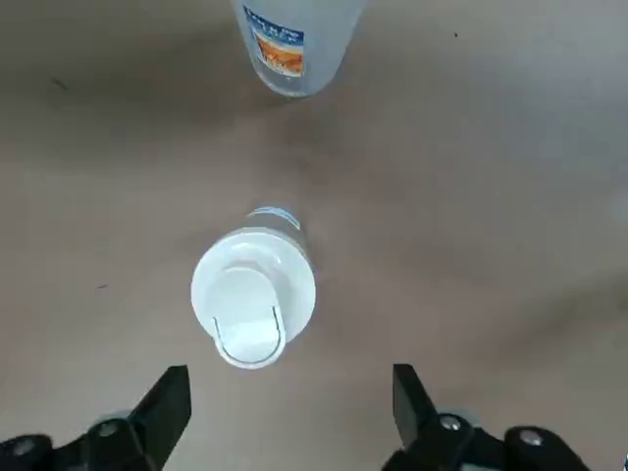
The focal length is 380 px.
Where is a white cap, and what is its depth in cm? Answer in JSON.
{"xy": [253, 287], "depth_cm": 14.9}
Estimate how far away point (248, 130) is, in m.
0.388
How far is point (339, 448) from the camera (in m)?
0.444
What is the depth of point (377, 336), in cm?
42.7
